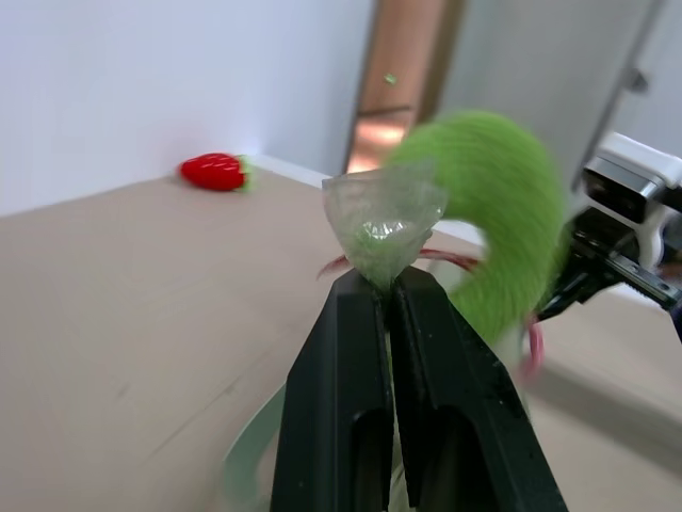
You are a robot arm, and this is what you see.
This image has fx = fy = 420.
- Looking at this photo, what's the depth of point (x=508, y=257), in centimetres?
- Its depth is about 10.4cm.
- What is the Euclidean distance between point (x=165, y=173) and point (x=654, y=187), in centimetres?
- Roughly 65.8cm.
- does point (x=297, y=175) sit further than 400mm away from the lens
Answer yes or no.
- yes
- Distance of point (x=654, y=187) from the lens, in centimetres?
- The depth is 24.6cm.
